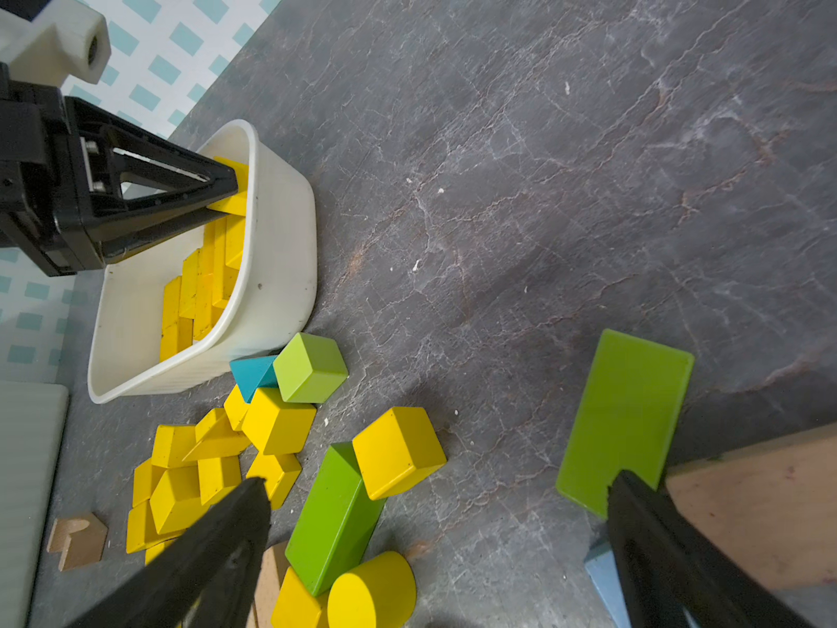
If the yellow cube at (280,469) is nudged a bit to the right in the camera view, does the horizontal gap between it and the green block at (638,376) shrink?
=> yes
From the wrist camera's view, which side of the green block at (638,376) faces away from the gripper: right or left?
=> right
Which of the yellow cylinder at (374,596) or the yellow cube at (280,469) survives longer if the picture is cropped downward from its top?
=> the yellow cylinder
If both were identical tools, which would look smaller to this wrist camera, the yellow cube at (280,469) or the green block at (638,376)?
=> the yellow cube
